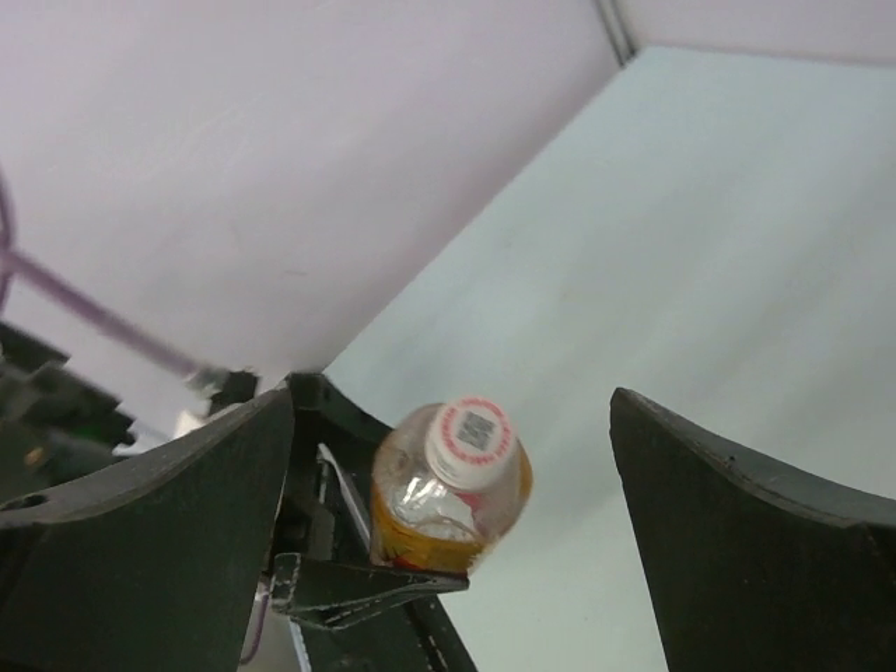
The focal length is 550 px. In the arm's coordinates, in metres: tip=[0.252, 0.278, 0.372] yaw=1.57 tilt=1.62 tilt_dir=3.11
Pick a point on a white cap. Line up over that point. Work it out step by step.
White cap: pixel (471, 437)
Going straight down, the gripper lands at: (731, 661)
Gap right in the image ≈ -0.018 m
Gap up in the image ≈ 0.017 m
Image right, in the arm's axes = (cos(yaw), sin(yaw)) = (cos(1.57), sin(1.57)) = (0.001, 1.000)
Image up, in the arm's axes = (-sin(yaw), cos(yaw)) = (-1.000, 0.001)
Move = gap right * image right + gap up * image up = -0.018 * (0.001, 1.000) + 0.017 * (-1.000, 0.001) = (-0.017, -0.018) m
New position = tip + move = (0.252, 0.278) + (-0.017, -0.018) = (0.235, 0.260) m
Distance to move = sqrt((-0.017)^2 + (-0.018)^2) = 0.025 m
Already lined up (within 0.02 m)? 0.025 >= 0.02, so no
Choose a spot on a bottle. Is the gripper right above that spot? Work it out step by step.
Bottle: pixel (452, 469)
Going straight down, the gripper lands at: (731, 661)
Gap right in the image ≈ -0.029 m
Gap up in the image ≈ 0.010 m
Image right, in the arm's axes = (cos(yaw), sin(yaw)) = (cos(1.57), sin(1.57)) = (0.001, 1.000)
Image up, in the arm's axes = (-sin(yaw), cos(yaw)) = (-1.000, 0.001)
Move = gap right * image right + gap up * image up = -0.029 * (0.001, 1.000) + 0.010 * (-1.000, 0.001) = (-0.010, -0.029) m
New position = tip + move = (0.252, 0.278) + (-0.010, -0.029) = (0.242, 0.249) m
Distance to move = sqrt((-0.010)^2 + (-0.029)^2) = 0.031 m
Lined up (within 0.02 m)? 0.031 >= 0.02, so no
